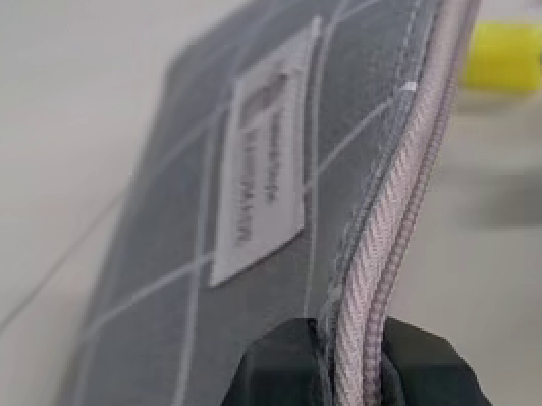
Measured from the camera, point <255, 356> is 77 millimeters away.
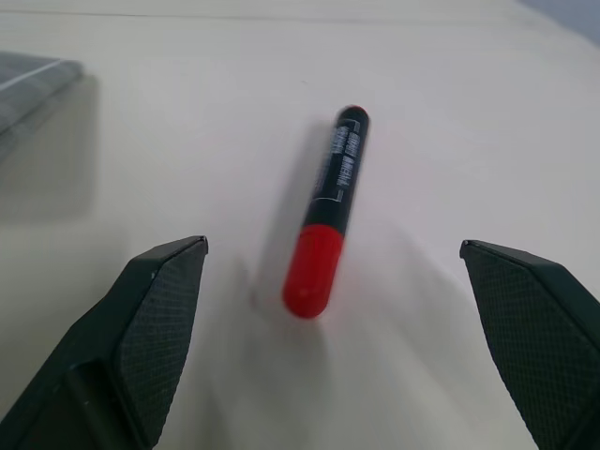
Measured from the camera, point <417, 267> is 145 millimeters away.
